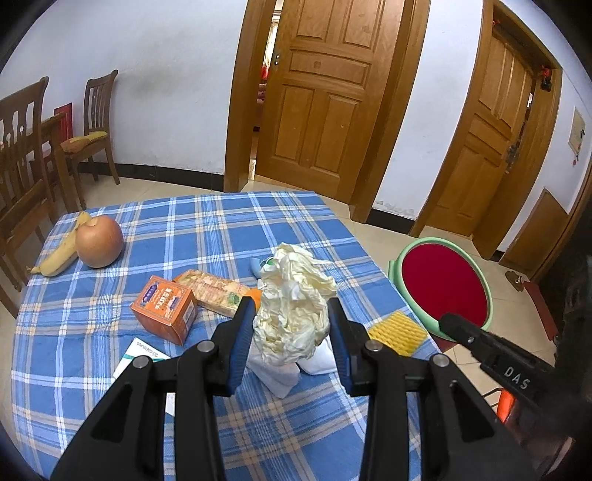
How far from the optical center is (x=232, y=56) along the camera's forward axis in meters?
0.91

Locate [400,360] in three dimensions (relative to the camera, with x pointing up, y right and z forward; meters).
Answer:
(-0.040, 0.037, 0.066)

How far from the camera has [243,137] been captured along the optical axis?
1289mm

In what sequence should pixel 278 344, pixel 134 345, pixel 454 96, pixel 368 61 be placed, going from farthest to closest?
pixel 368 61 → pixel 454 96 → pixel 134 345 → pixel 278 344

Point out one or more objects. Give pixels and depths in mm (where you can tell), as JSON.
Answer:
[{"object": "blue plaid tablecloth", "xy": [185, 229], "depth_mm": 323}, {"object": "orange box", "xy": [165, 307], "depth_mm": 175}, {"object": "cracker pack", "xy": [211, 292], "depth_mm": 227}, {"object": "banana", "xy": [63, 252]}, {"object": "crumpled cream paper wad", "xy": [292, 307], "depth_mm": 101}, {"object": "apple", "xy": [99, 241], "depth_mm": 206}]

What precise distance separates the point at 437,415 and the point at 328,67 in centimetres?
162.3

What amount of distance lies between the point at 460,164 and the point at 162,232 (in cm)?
189.5

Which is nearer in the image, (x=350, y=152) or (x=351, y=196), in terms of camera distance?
(x=350, y=152)

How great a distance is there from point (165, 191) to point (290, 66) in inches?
48.43

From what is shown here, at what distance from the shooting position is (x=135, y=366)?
56 millimetres

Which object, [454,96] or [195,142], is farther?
[195,142]

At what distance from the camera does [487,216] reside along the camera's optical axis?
1512mm

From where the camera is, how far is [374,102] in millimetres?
1167

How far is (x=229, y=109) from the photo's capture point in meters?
1.12

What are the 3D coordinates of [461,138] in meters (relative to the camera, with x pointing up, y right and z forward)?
(0.655, 1.045, 1.009)

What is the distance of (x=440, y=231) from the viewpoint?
1.68 meters

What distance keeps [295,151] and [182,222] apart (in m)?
1.40

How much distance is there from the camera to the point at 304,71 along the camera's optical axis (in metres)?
1.19
